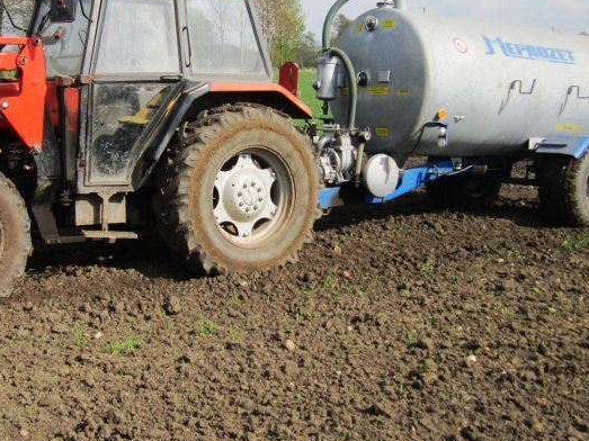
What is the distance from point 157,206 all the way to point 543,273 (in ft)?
9.64

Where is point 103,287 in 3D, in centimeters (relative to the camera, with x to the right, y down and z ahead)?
(-136, 48, 575)

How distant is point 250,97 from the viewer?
6.23 m

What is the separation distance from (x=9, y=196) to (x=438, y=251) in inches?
145

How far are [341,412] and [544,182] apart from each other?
5255mm

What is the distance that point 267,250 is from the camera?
246 inches

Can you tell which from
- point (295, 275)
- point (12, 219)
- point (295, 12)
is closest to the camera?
point (12, 219)

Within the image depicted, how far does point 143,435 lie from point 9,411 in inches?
27.7

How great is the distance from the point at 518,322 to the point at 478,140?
2.98 meters

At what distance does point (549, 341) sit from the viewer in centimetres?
490

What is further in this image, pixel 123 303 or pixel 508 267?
pixel 508 267

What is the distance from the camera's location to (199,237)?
5828mm

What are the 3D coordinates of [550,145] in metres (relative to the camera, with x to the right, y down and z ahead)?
(2.52, -0.75, 8.41)

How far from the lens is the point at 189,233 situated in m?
5.74

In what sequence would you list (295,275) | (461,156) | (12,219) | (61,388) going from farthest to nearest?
(461,156) → (295,275) → (12,219) → (61,388)

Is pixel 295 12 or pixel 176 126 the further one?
pixel 295 12

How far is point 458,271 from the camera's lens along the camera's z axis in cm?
642

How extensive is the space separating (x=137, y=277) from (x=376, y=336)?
1975 millimetres

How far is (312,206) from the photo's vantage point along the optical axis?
644cm

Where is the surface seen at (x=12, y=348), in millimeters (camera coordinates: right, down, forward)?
(-1590, 724, 4529)

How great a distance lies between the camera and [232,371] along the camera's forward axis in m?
4.34

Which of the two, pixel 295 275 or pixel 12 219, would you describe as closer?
pixel 12 219

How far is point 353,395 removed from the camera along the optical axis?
4.09m
